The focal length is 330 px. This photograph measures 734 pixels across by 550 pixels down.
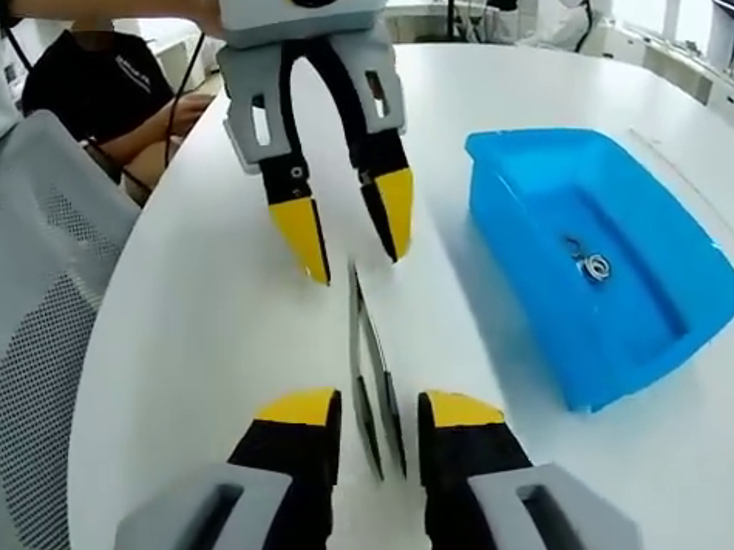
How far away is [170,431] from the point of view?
0.132 meters

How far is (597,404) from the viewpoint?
105 millimetres

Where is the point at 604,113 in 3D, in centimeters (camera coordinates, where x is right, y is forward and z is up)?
(32.7, 31.9, 21.5)

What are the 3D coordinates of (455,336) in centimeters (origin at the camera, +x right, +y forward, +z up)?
(4.4, 15.8, -3.1)

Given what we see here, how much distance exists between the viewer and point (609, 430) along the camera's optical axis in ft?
0.366

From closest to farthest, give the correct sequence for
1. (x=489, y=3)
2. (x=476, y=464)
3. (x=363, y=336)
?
(x=476, y=464) → (x=363, y=336) → (x=489, y=3)

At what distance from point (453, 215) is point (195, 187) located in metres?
0.230

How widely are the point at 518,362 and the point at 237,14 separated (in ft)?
0.661

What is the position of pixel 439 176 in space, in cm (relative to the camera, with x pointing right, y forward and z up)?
(5.6, 24.2, 7.6)

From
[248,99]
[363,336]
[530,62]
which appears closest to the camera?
[248,99]

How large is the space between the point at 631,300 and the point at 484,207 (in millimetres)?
112

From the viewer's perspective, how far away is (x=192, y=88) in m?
3.110

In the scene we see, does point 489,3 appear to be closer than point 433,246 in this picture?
No

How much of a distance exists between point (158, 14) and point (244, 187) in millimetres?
165

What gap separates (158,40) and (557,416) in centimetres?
492.9

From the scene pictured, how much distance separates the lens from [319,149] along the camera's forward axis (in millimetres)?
285

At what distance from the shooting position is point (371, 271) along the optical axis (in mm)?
188

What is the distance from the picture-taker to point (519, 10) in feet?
4.779

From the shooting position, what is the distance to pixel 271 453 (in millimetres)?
68

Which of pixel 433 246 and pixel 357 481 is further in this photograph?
pixel 433 246

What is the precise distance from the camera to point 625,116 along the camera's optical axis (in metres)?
0.315

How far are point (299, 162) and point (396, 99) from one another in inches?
2.37

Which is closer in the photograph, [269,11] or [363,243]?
[269,11]
